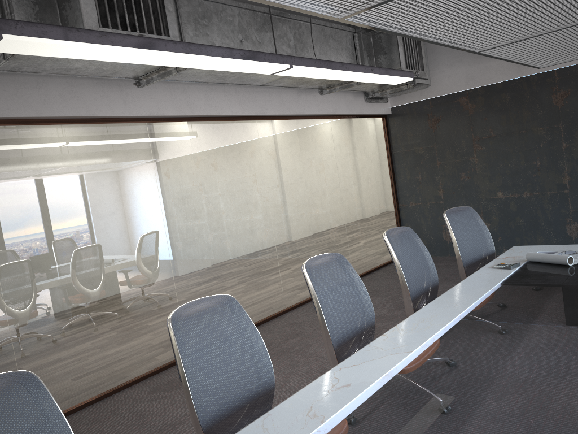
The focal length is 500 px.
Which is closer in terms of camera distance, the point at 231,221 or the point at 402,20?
the point at 402,20

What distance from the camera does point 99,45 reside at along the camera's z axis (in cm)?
253

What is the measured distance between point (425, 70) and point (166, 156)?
11.4ft

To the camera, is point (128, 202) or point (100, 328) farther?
point (128, 202)

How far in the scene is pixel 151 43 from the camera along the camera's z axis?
2768 mm

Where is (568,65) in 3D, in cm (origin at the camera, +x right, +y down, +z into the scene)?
(369, -200, 661)

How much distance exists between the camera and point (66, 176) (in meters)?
4.26

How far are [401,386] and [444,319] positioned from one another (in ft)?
2.78

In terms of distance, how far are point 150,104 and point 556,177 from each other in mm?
5480

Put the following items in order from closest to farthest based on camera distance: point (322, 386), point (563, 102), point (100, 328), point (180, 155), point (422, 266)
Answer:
point (322, 386) → point (422, 266) → point (100, 328) → point (180, 155) → point (563, 102)

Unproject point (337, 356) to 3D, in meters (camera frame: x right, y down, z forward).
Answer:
(0.27, 0.79, 2.82)

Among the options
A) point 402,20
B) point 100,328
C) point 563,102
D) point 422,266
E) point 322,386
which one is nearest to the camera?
point 322,386

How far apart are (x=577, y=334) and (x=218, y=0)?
11.9 ft

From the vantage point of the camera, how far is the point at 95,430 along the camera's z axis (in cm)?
378

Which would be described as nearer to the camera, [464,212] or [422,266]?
[422,266]

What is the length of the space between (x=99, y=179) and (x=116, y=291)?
102cm

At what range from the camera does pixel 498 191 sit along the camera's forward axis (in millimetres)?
7445

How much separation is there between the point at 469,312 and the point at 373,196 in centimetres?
522

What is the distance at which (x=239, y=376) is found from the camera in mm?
2262

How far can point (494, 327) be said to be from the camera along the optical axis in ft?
8.42

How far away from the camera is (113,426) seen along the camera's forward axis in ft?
12.5

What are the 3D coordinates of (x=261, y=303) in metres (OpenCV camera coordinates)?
(-0.33, 1.03, 5.93)

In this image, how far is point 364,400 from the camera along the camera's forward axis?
78.1 inches
